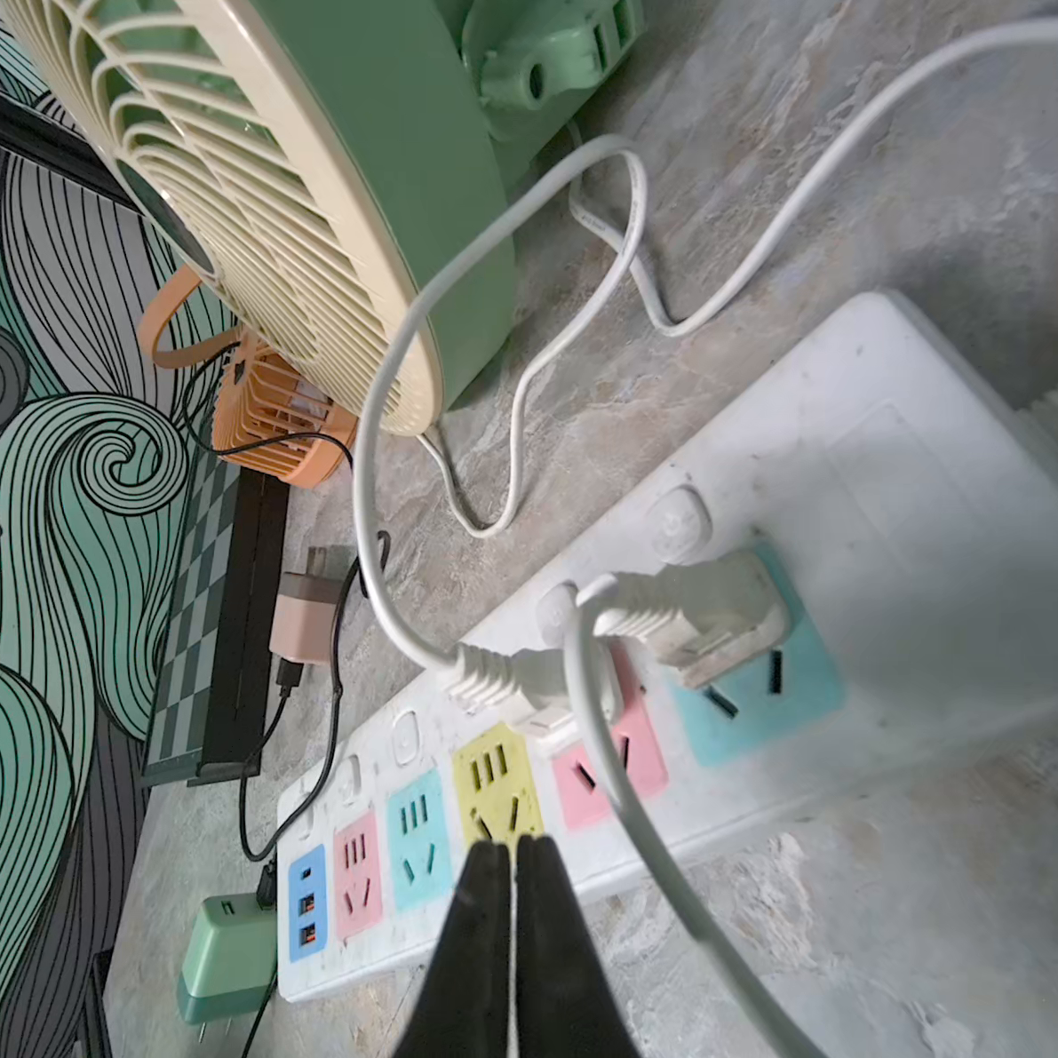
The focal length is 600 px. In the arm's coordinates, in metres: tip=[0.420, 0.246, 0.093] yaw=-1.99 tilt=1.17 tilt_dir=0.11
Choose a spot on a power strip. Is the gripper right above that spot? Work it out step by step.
Power strip: at (990, 619)
Where the gripper would land: (711, 862)
Gap right in the picture ≈ 0.061 m
Gap up in the picture ≈ 0.034 m
Picture right, in the arm's axes = (cos(yaw), sin(yaw)) = (cos(-1.99), sin(-1.99)) = (-0.407, -0.913)
Picture up, in the arm's axes = (-sin(yaw), cos(yaw)) = (0.913, -0.407)
Move = gap right × picture right + gap up × picture up = 0.061 × (-0.407, -0.913) + 0.034 × (0.913, -0.407) = (0.006, -0.070) m
Goal = tip + move = (0.420, 0.246) + (0.006, -0.070) = (0.426, 0.176) m
Distance to move = √(0.006² + (-0.070)²) = 0.070 m
Lined up (within 0.02 m)? 0.070 ≥ 0.02, so no
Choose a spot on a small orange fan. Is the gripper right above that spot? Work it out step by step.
Small orange fan: at (267, 405)
Where the gripper would land: (711, 862)
Gap right in the picture ≈ -0.244 m
Gap up in the picture ≈ 0.231 m
Picture right, in the arm's axes = (cos(yaw), sin(yaw)) = (cos(-1.99), sin(-1.99)) = (-0.407, -0.913)
Picture up, in the arm's axes = (-sin(yaw), cos(yaw)) = (0.913, -0.407)
Move = gap right × picture right + gap up × picture up = -0.244 × (-0.407, -0.913) + 0.231 × (0.913, -0.407) = (0.310, 0.129) m
Goal = tip + move = (0.420, 0.246) + (0.310, 0.129) = (0.730, 0.375) m
Distance to move = √(0.310² + 0.129²) = 0.336 m
Lined up (within 0.02 m)? 0.336 ≥ 0.02, so no
